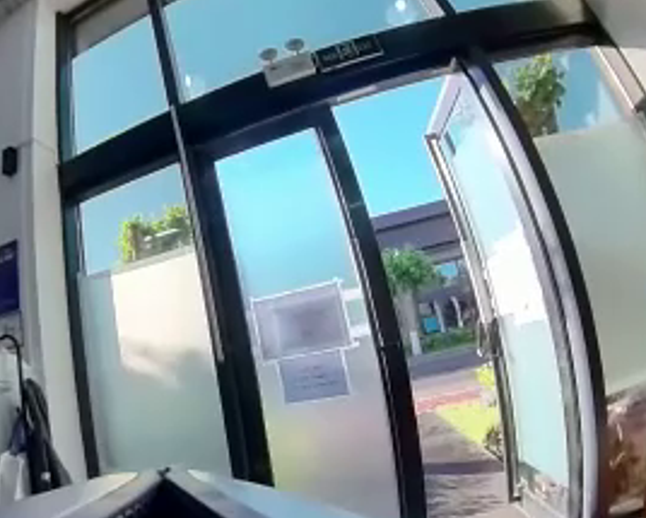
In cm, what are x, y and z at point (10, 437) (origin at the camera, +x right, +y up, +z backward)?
(-133.9, -82.4, -110.2)

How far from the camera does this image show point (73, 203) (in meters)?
1.889

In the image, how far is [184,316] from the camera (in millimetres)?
1740

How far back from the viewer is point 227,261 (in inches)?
68.21

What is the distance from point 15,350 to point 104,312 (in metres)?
0.562

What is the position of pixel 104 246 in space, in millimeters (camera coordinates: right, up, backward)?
(-1239, 92, -1853)

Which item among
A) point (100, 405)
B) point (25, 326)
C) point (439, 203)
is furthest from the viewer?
point (439, 203)

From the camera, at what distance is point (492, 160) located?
6.166ft

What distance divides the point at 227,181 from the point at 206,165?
158 mm

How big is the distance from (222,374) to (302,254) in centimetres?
66.8

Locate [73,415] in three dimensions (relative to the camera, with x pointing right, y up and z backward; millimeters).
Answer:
(-1286, -863, -1526)

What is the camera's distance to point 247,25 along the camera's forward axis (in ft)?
6.784

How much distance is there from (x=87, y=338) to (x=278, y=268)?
3.876ft

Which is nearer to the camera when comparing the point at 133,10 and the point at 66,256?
the point at 66,256

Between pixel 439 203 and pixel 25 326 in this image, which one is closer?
pixel 25 326

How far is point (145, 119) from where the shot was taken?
1.958 m

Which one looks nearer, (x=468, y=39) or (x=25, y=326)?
(x=25, y=326)

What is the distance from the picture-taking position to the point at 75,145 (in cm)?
198.2

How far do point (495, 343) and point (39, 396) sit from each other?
2437mm

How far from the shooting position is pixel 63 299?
168.3cm

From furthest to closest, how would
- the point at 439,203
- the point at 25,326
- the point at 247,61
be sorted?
1. the point at 439,203
2. the point at 247,61
3. the point at 25,326

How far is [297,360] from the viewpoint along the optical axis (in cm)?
164.3

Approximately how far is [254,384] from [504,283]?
4.634 ft
